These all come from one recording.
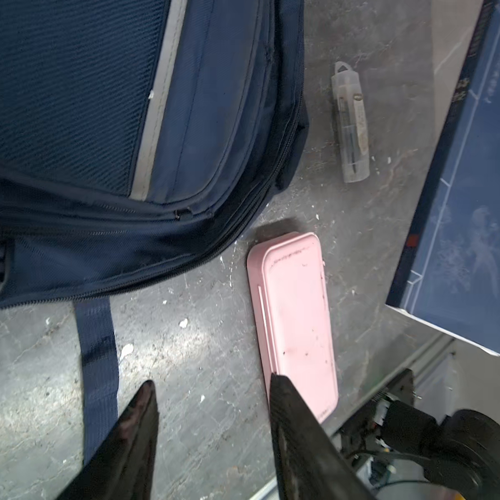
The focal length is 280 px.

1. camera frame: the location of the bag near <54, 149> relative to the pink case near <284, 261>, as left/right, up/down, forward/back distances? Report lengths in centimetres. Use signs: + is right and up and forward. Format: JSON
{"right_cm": -15, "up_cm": 6, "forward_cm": -13}
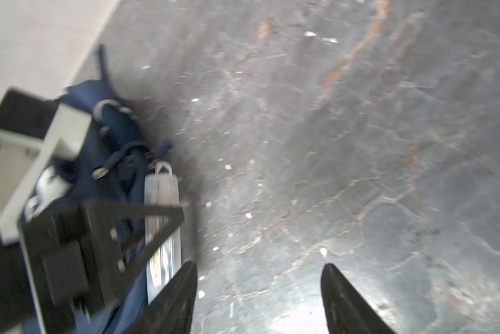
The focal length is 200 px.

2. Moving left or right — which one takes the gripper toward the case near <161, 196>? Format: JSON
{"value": "left"}
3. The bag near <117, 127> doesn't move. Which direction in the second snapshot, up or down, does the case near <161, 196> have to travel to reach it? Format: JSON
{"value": "up"}
